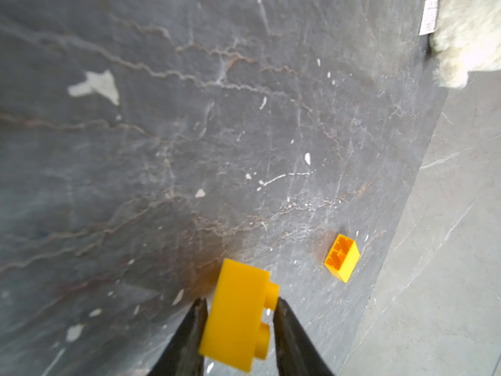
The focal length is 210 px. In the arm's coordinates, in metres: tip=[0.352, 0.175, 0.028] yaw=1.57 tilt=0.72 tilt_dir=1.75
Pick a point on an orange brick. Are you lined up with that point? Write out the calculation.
Orange brick: at (238, 312)
Where the gripper would land if lowered straight down: (245, 308)
Error right in the picture ≈ -0.009 m
Error up in the picture ≈ 0.010 m
Picture right, in the arm's axes = (cos(yaw), sin(yaw)) = (cos(1.57), sin(1.57)) = (0.001, 1.000)
Picture up, in the arm's axes = (-sin(yaw), cos(yaw)) = (-1.000, 0.001)
Move = error right × picture right + error up × picture up = -0.009 × (0.001, 1.000) + 0.010 × (-1.000, 0.001) = (-0.010, -0.009) m
Target = tip + move = (0.352, 0.175) + (-0.010, -0.009) = (0.342, 0.166) m
Length of the move = √((-0.010)² + (-0.009)²) = 0.013 m
Lined up (within 0.02 m)? 0.013 < 0.02, so yes
